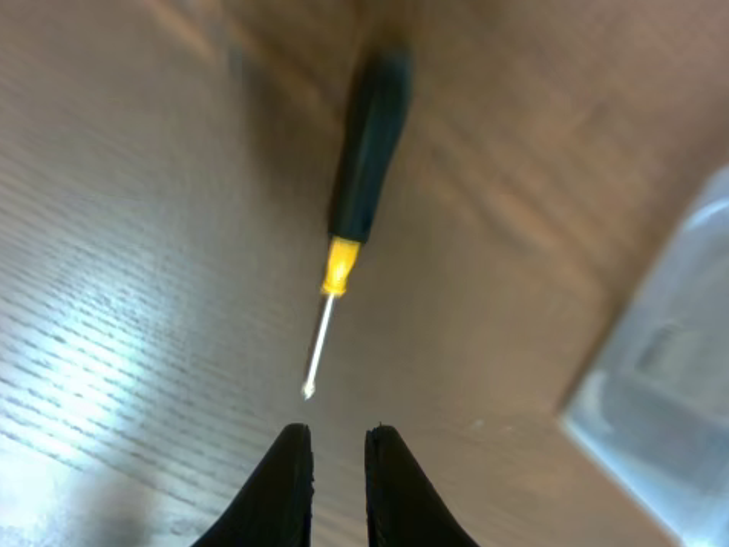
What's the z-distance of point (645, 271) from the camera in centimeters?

27.0 centimetres

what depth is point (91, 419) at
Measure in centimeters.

20.8 centimetres

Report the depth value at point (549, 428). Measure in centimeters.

27.7 centimetres

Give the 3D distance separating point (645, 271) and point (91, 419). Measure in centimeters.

28.2 centimetres

